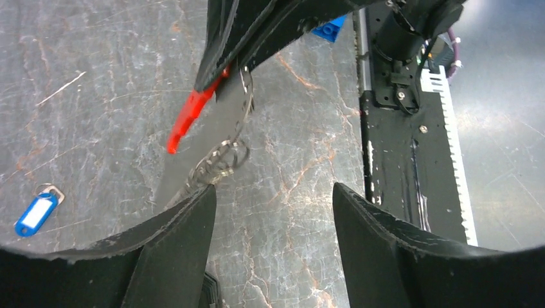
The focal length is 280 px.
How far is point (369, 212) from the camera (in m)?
0.101
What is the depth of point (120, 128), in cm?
33.9
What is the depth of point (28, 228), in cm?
28.9
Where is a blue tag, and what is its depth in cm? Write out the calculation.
Location: (29, 224)
Endpoints: (27, 208), (44, 221)
Size in pixels = sqrt((44 - 27)^2 + (221 - 208)^2) = 21 px
Actual size: about 2.2 cm
Distance from the camera = focal length * actual size / size in pixels = 280 * 2.2 / 21 = 29.3 cm
